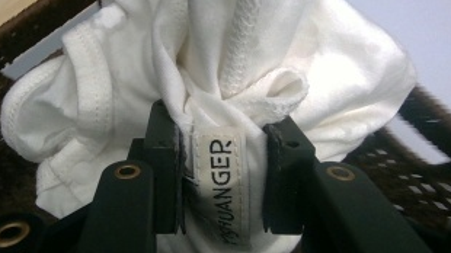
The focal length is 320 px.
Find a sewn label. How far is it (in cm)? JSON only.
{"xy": [221, 175], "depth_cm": 8.6}
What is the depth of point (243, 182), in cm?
8.5
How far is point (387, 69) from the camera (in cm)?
10.4
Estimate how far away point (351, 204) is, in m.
0.061
